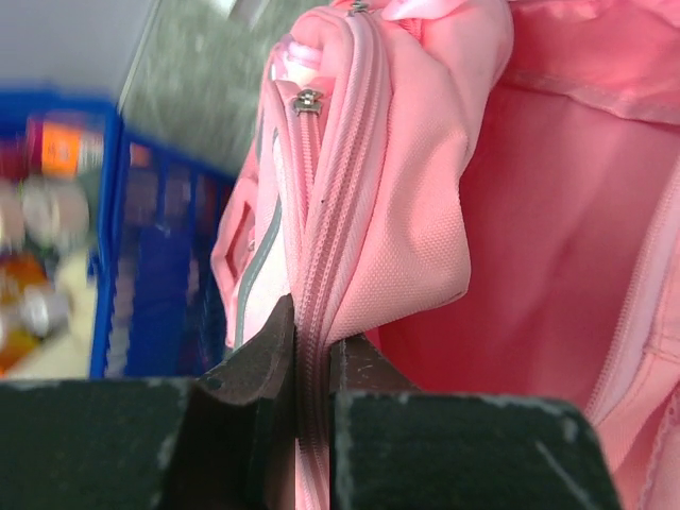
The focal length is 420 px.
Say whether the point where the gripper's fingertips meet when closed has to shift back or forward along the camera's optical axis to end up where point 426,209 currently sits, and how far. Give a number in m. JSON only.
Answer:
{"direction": "back", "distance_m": 0.030}

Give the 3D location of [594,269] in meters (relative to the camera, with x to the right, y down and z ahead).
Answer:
(0.154, 0.007, 0.247)

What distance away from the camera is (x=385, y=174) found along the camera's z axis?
0.390 feet

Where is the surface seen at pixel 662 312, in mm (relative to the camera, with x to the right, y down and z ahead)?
(162, 28, 206)

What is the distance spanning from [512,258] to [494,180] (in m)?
0.05

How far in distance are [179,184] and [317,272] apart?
1.132 feet

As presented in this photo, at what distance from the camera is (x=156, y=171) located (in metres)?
0.38

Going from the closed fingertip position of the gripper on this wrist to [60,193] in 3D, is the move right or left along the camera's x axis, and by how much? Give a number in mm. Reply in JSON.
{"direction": "left", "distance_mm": 208}

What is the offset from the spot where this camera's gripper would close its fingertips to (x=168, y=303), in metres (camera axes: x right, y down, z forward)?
(-0.166, 0.028, 0.270)

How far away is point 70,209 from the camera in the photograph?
1.055 feet

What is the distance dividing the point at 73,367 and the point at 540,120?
16.40 inches

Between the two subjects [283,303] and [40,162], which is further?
[40,162]

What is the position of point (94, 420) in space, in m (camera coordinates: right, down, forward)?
(-0.019, 0.013, 0.032)

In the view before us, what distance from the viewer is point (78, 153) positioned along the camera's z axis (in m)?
0.42

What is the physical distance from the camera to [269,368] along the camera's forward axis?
84 millimetres

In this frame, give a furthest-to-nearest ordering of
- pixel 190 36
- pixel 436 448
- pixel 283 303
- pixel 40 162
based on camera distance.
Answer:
pixel 190 36 → pixel 40 162 → pixel 283 303 → pixel 436 448

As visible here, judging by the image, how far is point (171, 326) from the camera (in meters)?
0.43

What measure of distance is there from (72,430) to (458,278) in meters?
0.10

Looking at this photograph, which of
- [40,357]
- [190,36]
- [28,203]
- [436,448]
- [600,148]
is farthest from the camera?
[190,36]

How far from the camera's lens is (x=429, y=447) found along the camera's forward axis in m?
0.03

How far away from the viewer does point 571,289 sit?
253 mm

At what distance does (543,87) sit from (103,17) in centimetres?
60.2

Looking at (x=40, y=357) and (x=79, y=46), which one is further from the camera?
(x=79, y=46)

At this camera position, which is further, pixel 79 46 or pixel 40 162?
pixel 79 46

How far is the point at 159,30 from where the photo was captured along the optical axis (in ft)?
1.94

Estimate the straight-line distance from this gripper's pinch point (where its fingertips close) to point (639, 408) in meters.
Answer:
0.17

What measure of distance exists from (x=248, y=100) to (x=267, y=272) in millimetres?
435
